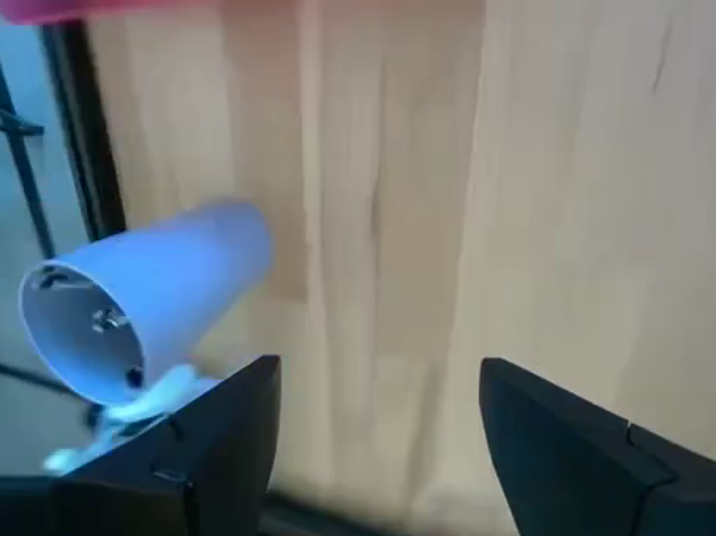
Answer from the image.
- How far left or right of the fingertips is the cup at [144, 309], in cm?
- Estimate: 9.1 cm left.
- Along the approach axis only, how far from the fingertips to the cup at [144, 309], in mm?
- 106 mm forward.
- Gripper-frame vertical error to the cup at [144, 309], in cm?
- Go 2.7 cm down.
